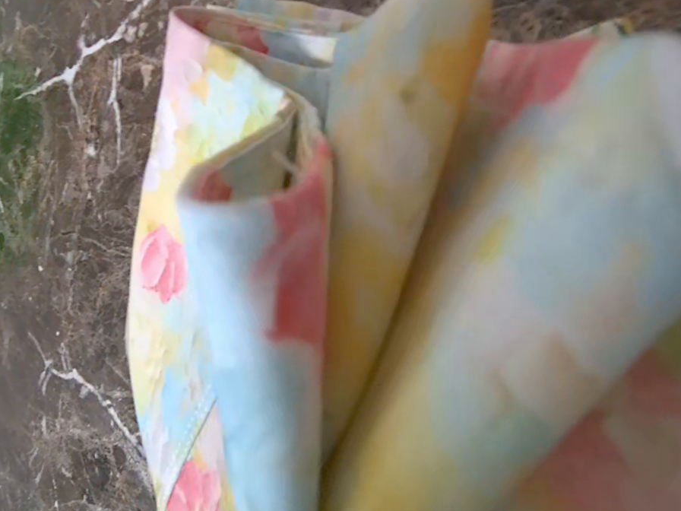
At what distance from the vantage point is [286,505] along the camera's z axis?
0.07 meters

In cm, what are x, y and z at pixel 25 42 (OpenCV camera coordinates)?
(-27.8, -17.6, 42.0)

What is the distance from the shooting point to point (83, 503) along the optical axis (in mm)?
368

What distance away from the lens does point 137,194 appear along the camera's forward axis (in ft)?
1.07

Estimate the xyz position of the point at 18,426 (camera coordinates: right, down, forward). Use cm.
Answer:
(-28.9, 14.3, 43.3)

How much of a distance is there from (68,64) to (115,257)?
0.15 m

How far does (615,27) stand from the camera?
0.17 meters

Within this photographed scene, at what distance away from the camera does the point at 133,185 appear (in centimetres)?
32.8

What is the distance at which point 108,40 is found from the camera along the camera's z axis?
0.34 m

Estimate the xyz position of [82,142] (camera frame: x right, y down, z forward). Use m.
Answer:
(-0.195, -0.080, 0.365)

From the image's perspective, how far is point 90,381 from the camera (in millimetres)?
360

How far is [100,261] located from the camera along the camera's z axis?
353mm

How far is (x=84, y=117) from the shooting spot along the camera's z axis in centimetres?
36.3
